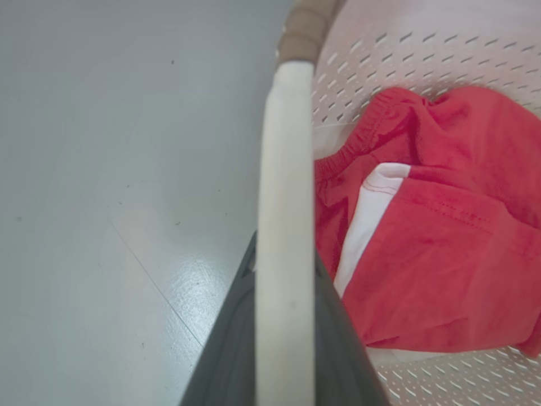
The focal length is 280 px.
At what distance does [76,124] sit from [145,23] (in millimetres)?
91

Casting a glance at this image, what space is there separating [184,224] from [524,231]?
231 mm

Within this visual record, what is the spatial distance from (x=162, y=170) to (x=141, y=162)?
0.016 meters

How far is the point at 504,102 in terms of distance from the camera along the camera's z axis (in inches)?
6.76

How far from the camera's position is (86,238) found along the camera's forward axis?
7.71 inches

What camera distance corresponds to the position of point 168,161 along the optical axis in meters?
0.203

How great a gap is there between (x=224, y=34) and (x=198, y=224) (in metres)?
0.149

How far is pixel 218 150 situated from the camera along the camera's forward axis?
203mm

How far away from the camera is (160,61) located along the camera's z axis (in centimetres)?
20.6

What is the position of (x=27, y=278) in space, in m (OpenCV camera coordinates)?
(-0.168, 0.052, 0.194)

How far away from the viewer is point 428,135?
17.1cm

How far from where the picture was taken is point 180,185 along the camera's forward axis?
203 millimetres

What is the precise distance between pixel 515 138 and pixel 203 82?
23.1 cm

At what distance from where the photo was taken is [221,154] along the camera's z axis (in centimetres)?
20.3

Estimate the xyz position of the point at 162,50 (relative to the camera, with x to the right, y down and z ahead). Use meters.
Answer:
(-0.082, -0.115, 0.206)

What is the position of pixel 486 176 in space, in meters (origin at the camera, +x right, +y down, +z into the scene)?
(0.149, -0.018, 0.179)

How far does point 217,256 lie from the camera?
0.667ft

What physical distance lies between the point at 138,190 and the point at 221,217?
0.203 ft
